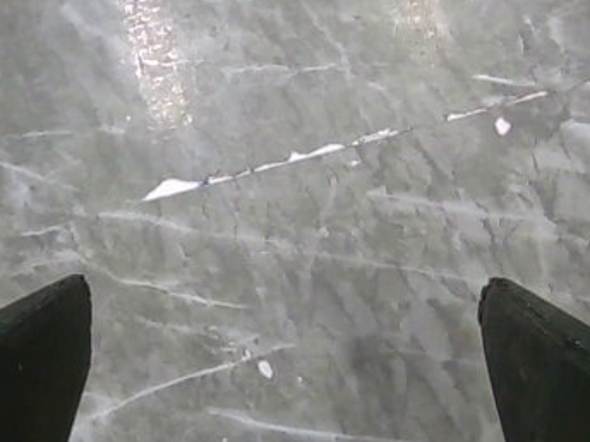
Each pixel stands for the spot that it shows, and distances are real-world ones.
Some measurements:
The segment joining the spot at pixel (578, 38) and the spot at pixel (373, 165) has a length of 96 millimeters.
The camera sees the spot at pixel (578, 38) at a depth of 263 millimeters.
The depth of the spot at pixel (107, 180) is 292 millimeters.
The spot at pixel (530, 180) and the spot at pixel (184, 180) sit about 144 millimeters from each other.
